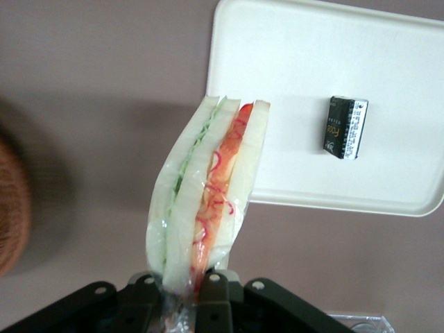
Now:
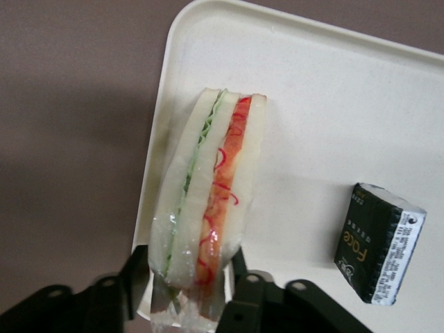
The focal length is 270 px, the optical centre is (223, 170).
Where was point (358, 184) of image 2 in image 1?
[333, 96]
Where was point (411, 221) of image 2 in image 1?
[360, 106]
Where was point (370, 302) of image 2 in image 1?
[343, 158]
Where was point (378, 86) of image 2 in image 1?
[339, 33]
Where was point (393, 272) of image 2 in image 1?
[354, 138]
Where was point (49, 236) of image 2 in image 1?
[146, 153]
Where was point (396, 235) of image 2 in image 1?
[353, 116]
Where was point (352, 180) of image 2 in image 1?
[329, 94]
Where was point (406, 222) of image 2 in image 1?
[358, 107]
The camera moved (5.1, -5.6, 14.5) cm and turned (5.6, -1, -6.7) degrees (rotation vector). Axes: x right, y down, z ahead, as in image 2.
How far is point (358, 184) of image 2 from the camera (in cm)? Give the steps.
In image 1: (333, 96)
Lens distortion: small
With the camera's turn undone = (333, 96) rotated by (-5.6, 1, 6.7) degrees = (343, 137)
Parallax in y = 137 - 184 = -47 px
Pixels from centre = 137 - 170 = -33 px
Depth = (focal length * move down - pixels from centre * move ahead) / parallax = (270 * (-5.6) - (-33) * 14.5) / (-47) = (-1512 - (-478.5)) / (-47) = -1033.5 / (-47) = 22.0 cm
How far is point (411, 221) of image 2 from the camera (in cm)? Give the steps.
In image 1: (360, 106)
Lens distortion: small
With the camera's turn undone = (360, 106) rotated by (-5.6, 1, 6.7) degrees = (369, 149)
Parallax in y = 149 - 221 = -72 px
Pixels from centre = 149 - 170 = -21 px
Depth = (focal length * move down - pixels from centre * move ahead) / parallax = (270 * (-5.6) - (-21) * 14.5) / (-72) = (-1512 - (-304.5)) / (-72) = -1207.5 / (-72) = 16.8 cm
